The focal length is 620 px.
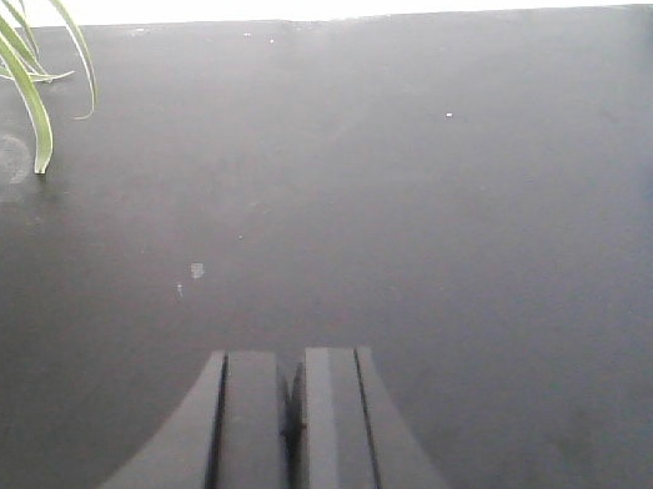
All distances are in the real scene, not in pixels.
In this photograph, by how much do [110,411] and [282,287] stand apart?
0.375 ft

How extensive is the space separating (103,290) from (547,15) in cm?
63.5

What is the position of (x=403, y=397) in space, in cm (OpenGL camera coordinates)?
(3.5, -6.9, -28.4)

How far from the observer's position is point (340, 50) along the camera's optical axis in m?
0.660

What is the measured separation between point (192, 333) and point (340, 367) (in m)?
0.221

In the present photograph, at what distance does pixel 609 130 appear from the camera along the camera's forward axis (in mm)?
503

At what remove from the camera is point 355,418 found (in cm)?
9.7

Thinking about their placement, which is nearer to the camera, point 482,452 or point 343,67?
point 482,452

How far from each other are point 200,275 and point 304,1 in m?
0.514

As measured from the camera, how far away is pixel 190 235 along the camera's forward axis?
388mm

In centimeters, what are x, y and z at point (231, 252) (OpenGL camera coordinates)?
(-5.8, -0.5, -37.4)

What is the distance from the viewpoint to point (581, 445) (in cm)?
26.3

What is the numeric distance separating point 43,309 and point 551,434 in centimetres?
25.9

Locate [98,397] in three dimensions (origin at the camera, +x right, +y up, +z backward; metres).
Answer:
(-0.105, -0.071, -0.282)

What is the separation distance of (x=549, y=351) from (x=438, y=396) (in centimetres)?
6.4

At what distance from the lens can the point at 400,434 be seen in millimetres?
94

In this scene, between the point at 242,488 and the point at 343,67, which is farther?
the point at 343,67

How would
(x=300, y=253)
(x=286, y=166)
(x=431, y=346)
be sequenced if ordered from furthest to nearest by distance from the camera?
(x=286, y=166) > (x=300, y=253) > (x=431, y=346)

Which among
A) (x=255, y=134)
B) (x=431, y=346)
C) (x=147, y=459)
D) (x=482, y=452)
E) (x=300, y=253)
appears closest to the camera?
(x=147, y=459)

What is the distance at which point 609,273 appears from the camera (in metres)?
0.357

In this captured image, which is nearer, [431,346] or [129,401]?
[129,401]

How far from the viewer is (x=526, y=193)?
0.426 m

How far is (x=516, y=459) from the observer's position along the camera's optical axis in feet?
0.844
